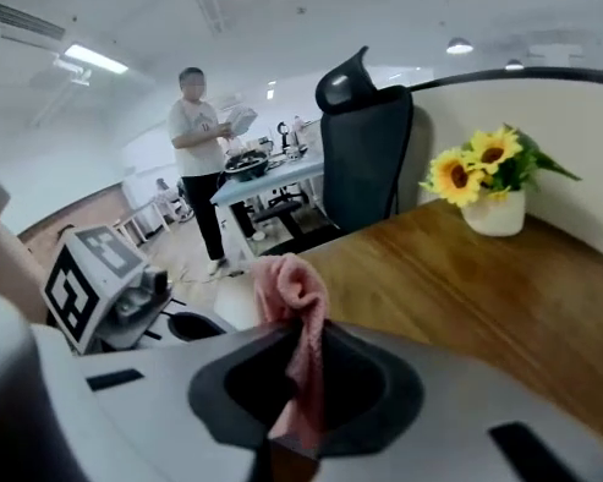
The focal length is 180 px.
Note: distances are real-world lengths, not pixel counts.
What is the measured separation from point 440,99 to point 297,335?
1.862ft

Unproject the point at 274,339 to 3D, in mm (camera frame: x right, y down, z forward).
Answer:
(-13, 47, 84)

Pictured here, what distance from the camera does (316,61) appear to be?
100.74 inches

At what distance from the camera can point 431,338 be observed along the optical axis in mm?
154

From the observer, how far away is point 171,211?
3984 millimetres

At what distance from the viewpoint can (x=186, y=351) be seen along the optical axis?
2.33 inches

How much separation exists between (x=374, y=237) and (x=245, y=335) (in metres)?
0.29

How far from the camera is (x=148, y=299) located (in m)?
0.14

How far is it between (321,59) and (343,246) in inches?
159.30

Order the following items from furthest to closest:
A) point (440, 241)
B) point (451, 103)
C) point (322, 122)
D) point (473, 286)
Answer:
point (322, 122), point (451, 103), point (440, 241), point (473, 286)

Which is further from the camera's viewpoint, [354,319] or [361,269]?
[361,269]

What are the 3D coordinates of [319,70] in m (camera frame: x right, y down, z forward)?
(0.304, -3.234, 2.681)

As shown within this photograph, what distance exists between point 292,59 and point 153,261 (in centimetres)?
433.6

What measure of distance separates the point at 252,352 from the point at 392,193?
52.6cm

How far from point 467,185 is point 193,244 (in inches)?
125.79

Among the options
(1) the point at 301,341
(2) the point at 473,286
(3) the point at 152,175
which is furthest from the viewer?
(3) the point at 152,175

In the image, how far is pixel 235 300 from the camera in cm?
29.5

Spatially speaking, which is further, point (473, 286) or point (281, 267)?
point (473, 286)

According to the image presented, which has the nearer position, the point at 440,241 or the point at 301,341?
the point at 301,341

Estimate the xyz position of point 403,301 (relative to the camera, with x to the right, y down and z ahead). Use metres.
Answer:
(0.121, 0.075, 0.201)

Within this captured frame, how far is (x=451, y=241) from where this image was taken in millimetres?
248

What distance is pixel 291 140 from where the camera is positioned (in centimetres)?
216.0

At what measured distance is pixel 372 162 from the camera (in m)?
0.52
